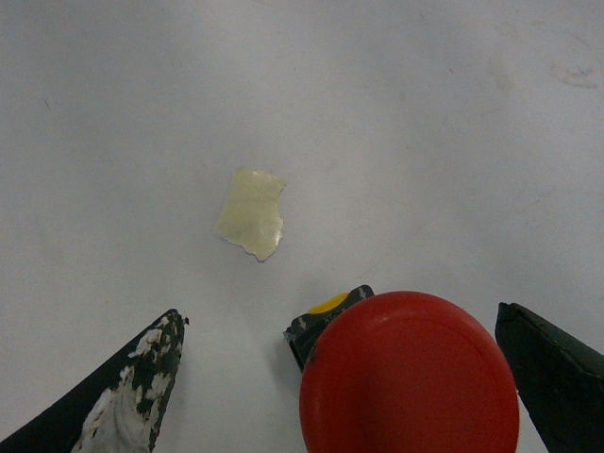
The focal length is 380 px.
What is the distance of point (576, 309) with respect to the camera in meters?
0.141

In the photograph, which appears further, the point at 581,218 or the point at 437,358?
the point at 581,218

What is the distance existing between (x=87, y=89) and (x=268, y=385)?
13.1 centimetres

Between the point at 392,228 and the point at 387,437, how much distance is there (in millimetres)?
89

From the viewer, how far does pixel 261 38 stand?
159 mm

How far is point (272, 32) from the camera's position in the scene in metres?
0.160

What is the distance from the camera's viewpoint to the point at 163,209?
0.454 ft

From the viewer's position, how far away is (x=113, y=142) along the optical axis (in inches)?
5.65

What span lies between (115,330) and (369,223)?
0.096 m

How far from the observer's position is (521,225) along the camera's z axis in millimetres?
148

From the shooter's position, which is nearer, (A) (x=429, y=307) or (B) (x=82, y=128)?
(A) (x=429, y=307)

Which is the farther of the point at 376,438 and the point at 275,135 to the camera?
the point at 275,135

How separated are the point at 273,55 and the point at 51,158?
0.308 ft

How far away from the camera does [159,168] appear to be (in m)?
0.142

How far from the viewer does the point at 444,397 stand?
0.065 metres

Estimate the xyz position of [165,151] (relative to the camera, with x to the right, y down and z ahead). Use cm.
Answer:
(-5.5, -3.1, 14.4)

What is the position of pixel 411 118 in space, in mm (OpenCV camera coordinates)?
(41, -46, 155)
